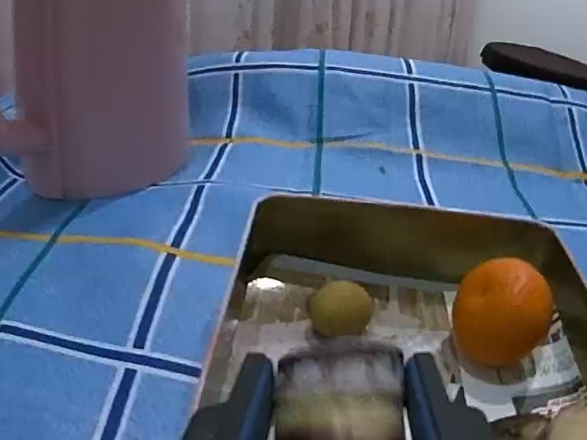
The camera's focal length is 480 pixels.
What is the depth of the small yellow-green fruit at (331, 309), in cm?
21.5
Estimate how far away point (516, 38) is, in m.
2.31
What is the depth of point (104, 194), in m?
0.30
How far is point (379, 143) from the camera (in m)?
0.38
